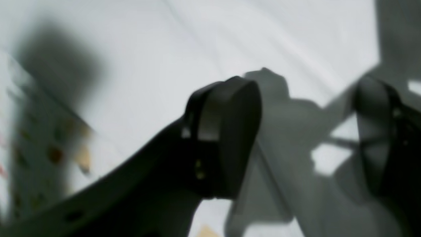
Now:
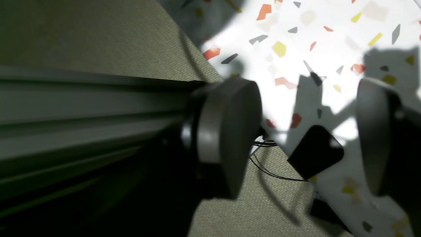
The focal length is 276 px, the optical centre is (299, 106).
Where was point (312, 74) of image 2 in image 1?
out of view
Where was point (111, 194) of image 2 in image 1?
on the gripper
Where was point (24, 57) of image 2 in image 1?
hidden
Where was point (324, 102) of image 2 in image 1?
out of view
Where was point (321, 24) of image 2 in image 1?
out of view
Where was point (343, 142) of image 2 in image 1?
out of view
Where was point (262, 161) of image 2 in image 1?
hidden
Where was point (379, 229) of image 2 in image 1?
out of view
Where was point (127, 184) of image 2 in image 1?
on the gripper
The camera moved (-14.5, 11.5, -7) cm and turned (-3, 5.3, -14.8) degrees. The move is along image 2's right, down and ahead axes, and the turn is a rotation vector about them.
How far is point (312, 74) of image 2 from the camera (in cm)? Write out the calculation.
Match in image 1: out of view, so can't triangulate
Depth ~ 22.7 cm
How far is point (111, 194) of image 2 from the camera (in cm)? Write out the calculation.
Match in image 1: it moves with the camera, so can't triangulate
Depth ~ 5.8 cm
